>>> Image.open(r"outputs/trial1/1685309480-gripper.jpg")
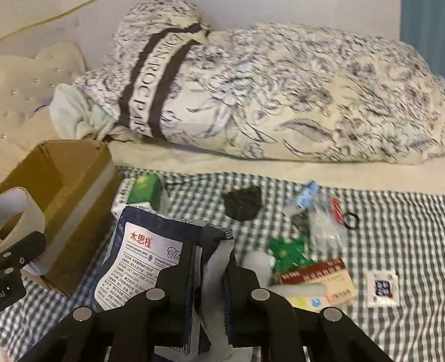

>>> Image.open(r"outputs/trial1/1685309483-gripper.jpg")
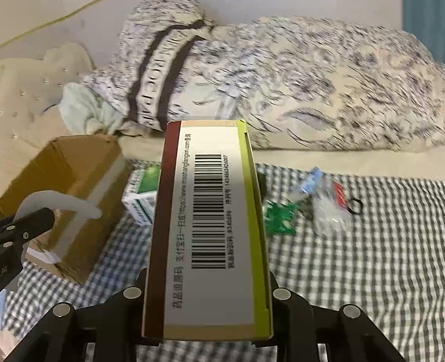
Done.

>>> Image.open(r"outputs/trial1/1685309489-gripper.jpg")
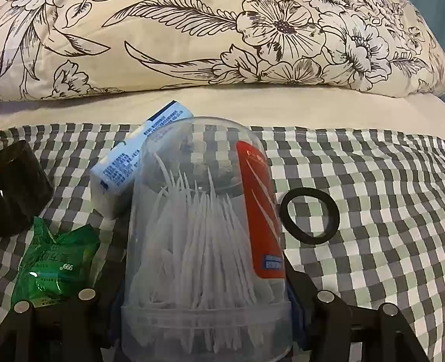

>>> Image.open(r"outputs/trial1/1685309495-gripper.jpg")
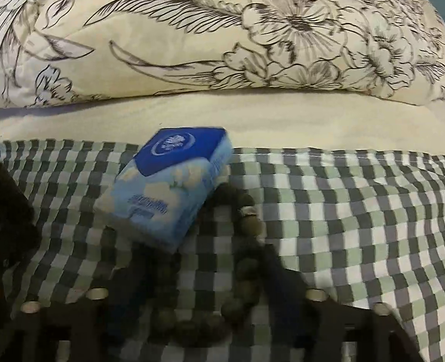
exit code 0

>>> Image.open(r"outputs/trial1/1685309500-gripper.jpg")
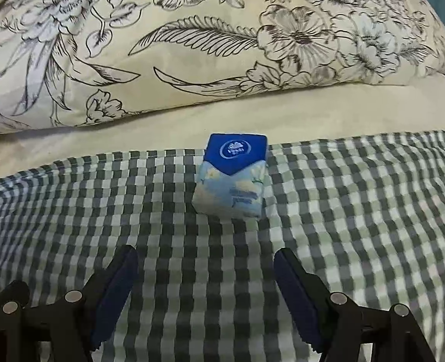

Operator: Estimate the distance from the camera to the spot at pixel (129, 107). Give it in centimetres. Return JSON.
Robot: {"estimate_cm": 24.8}
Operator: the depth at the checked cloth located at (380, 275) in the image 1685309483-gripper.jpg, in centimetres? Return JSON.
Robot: {"estimate_cm": 30.1}
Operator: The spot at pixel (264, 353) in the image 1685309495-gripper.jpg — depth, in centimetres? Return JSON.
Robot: {"estimate_cm": 8.1}
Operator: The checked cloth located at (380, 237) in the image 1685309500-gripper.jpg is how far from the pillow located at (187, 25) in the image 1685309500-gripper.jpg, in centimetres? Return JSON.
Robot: {"estimate_cm": 26.5}
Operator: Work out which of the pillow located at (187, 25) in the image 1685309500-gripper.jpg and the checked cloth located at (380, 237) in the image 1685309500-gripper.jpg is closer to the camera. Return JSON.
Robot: {"estimate": "checked cloth"}
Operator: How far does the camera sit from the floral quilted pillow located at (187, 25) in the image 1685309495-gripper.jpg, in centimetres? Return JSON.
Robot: {"estimate_cm": 16.5}
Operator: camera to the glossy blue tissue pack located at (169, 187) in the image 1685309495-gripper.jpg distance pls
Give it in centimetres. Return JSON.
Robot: {"estimate_cm": 11.2}
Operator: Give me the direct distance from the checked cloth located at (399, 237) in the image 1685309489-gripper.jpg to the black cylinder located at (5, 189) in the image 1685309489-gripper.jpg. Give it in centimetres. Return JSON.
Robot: {"estimate_cm": 26.3}
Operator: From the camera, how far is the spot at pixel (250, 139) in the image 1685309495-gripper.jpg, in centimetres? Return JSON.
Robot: {"estimate_cm": 17.6}
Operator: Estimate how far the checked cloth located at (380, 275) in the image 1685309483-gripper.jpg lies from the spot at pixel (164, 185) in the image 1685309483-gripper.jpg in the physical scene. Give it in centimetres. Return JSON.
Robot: {"estimate_cm": 37.9}
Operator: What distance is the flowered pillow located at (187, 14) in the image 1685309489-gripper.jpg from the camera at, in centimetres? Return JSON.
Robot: {"estimate_cm": 19.3}
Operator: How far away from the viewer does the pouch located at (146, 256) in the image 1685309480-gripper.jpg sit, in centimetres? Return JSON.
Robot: {"estimate_cm": 14.5}
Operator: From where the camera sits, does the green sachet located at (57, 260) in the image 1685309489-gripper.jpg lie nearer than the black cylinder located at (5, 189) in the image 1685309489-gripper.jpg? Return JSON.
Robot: {"estimate": true}
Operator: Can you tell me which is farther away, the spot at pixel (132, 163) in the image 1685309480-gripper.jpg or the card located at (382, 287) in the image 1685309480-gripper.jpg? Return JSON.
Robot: {"estimate": "spot at pixel (132, 163) in the image 1685309480-gripper.jpg"}
